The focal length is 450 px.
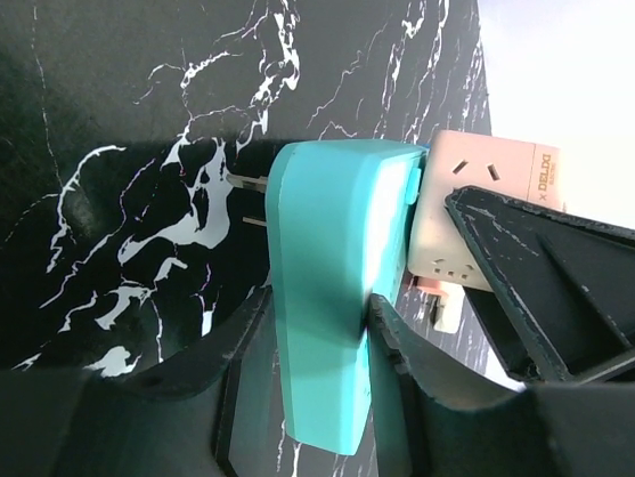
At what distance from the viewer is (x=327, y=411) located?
0.543ft

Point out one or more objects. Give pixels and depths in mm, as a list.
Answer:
- socket (497, 174): 177 mm
- tan plug (440, 216): 178 mm

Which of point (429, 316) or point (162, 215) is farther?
point (429, 316)

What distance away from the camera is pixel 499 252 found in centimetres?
16.2

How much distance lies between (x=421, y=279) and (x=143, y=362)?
29.1 centimetres

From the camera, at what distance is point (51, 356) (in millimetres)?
118

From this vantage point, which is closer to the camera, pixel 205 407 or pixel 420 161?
pixel 205 407

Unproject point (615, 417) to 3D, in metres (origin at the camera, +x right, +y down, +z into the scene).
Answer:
(0.022, 0.013, 0.032)

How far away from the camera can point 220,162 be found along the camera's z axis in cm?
16.6

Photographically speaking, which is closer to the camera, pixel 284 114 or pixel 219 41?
pixel 219 41

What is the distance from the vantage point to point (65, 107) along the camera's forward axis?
11.5 centimetres

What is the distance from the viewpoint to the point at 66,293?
11.9cm

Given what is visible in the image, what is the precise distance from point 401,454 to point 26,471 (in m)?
0.069

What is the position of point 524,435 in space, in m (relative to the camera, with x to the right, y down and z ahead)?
(0.020, 0.019, 0.041)

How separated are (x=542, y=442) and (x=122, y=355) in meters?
0.128

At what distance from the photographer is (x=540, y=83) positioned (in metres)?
0.559

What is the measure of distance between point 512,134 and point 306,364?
24.08 inches

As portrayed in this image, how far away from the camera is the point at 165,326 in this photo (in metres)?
0.151
